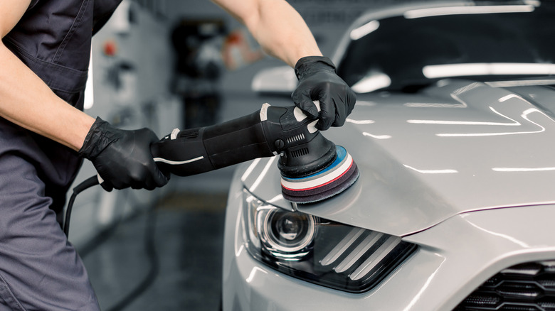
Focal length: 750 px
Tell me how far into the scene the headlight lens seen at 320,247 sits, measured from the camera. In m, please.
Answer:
1.61
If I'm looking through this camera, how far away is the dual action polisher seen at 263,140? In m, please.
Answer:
1.53
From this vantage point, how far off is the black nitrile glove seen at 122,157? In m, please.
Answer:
1.54
